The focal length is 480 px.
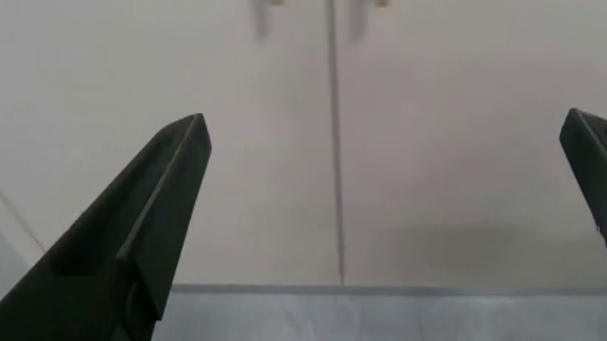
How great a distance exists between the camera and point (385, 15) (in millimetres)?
382

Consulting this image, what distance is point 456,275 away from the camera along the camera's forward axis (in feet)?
2.234

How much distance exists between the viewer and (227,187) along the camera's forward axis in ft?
1.833

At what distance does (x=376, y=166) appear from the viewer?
518 millimetres

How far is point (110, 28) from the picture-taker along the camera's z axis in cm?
41.2

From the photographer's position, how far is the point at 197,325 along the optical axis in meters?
0.832

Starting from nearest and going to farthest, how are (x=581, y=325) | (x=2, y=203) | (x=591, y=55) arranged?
(x=591, y=55), (x=2, y=203), (x=581, y=325)

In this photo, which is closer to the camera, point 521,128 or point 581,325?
point 521,128

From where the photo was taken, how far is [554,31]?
0.379 metres

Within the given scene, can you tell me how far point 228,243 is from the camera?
64.4 centimetres

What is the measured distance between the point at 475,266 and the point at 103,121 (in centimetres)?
50.8

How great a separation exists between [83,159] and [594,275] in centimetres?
69.7

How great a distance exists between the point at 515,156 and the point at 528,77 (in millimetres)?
107

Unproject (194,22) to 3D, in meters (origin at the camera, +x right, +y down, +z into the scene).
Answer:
(-0.090, -0.123, 0.402)

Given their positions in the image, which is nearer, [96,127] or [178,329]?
[96,127]

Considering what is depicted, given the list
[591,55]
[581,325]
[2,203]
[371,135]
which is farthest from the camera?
[581,325]

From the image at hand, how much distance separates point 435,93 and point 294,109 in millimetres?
136

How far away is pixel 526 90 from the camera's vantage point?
16.77 inches

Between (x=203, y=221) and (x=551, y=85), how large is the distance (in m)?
0.426

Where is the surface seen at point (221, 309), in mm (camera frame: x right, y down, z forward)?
(-139, 238, 847)

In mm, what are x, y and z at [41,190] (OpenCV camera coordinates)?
(-299, 22, 580)

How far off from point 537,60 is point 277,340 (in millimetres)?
602
